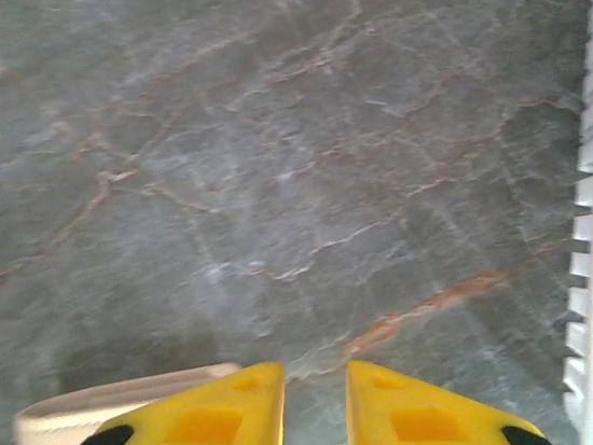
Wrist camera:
Q: Is point column 51, row 258 less than 10 inches away from where the picture was taken?
A: Yes
Q: What is the depth separation between point column 553, row 133 and point column 88, row 98, the farther of the two (inches)?
A: Roughly 1.5 inches farther from the camera.
Q: At what distance from the camera does point column 149, row 307 appear (inches)?
A: About 5.8 inches.
Q: I want to know how far point column 289, row 237 is from the camera. [inches]
A: Maybe 5.3 inches.
Q: distance camera point column 292, row 350
[inches]
A: That's 5.2 inches.
Q: i need the depth for point column 418, row 296
[inches]
A: 4.9 inches.
